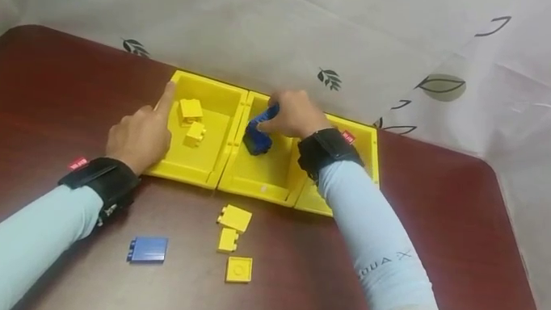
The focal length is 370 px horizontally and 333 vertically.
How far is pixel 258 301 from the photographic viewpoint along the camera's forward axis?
52.6cm

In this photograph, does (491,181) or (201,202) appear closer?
(201,202)

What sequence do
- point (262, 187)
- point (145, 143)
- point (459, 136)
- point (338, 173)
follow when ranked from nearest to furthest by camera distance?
point (338, 173)
point (145, 143)
point (262, 187)
point (459, 136)

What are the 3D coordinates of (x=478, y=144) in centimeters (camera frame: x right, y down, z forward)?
(44.6, -2.2, 78.6)

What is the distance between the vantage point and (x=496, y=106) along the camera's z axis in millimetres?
684

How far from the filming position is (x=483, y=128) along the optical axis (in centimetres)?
74.1

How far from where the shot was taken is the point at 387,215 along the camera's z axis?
424 millimetres

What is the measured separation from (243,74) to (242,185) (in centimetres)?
24.8

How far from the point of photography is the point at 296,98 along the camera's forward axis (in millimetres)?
519

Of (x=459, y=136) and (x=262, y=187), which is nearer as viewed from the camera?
(x=262, y=187)

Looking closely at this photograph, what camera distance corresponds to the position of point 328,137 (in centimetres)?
45.9

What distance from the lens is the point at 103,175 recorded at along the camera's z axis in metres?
0.440

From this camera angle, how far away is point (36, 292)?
46.2 cm

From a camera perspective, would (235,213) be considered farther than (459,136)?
No

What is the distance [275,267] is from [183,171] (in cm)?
19.7

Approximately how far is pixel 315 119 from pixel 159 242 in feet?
0.866

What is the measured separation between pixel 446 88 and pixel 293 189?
0.346m

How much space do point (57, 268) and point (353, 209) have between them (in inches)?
13.67

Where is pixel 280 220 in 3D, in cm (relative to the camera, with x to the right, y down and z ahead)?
(1.0, 10.9, 59.9)

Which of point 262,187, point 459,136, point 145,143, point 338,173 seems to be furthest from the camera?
point 459,136

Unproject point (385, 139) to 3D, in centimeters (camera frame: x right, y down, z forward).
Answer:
(23.4, -3.5, 77.9)

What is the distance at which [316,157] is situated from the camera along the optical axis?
46.4 cm

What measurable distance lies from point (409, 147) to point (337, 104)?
19.3cm
